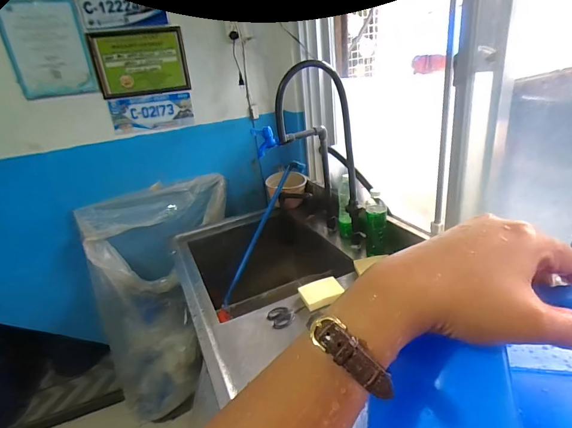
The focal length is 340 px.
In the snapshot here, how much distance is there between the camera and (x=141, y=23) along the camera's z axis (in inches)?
46.45

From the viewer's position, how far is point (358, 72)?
2.43 m

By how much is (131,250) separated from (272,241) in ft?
1.87

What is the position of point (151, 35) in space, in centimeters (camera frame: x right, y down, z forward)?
(-48.1, -63.6, 121.3)

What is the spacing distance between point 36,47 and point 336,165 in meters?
1.03

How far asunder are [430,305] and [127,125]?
4.414 ft

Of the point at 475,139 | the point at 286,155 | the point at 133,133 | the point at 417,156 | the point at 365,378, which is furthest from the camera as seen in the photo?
the point at 286,155

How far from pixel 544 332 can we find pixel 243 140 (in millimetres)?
1386

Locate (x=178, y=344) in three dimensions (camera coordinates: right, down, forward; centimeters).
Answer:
(-43.3, 52.4, 136.4)

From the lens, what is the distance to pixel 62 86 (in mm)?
1165

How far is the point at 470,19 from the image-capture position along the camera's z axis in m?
0.71

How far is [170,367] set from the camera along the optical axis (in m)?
1.38

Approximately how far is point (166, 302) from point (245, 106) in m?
0.84

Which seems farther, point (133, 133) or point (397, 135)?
point (133, 133)

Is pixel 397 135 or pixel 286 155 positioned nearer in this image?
pixel 397 135

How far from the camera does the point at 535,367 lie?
8.75 inches

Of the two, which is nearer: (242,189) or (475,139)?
(475,139)

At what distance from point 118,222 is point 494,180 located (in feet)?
4.16

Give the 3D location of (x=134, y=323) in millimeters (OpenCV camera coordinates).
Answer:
(-595, 431, 1337)

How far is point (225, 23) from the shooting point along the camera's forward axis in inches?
49.50

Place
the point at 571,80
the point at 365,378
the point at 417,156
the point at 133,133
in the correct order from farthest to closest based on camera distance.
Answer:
1. the point at 133,133
2. the point at 417,156
3. the point at 571,80
4. the point at 365,378

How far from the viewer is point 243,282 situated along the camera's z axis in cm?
132.9

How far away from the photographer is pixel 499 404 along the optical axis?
176 mm
